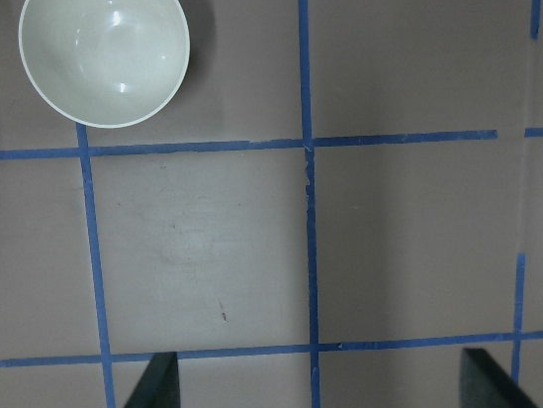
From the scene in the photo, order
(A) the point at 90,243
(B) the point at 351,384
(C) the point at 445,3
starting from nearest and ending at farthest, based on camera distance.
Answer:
(C) the point at 445,3, (A) the point at 90,243, (B) the point at 351,384

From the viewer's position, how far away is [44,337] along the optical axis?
1.732 feet

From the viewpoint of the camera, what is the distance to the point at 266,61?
474 millimetres

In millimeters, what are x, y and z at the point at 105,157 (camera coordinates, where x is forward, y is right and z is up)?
(492, -177, 49)

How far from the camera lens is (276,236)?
509 millimetres

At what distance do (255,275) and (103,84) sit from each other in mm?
260

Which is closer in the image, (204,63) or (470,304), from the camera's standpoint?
(204,63)

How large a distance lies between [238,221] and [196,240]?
0.052 m

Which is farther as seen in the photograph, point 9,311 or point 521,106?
point 9,311

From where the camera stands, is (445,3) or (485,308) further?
(485,308)

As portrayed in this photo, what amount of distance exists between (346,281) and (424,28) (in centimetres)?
28.4

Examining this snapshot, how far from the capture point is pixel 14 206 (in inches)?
19.66

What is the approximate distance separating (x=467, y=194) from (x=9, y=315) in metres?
0.528

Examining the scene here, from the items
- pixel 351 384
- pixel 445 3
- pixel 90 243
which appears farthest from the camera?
pixel 351 384

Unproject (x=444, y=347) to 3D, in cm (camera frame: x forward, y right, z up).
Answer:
(53.7, 20.3, -16.8)

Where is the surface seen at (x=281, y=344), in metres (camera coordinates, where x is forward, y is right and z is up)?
(0.533, 0.011, -0.162)

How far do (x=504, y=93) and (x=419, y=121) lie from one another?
95mm

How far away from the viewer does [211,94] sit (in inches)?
18.90

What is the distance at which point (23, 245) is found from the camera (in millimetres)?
507

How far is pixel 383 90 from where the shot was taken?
48.0 cm

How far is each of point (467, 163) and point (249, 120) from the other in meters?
0.241

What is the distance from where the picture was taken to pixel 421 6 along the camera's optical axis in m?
0.464

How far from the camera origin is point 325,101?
1.579ft
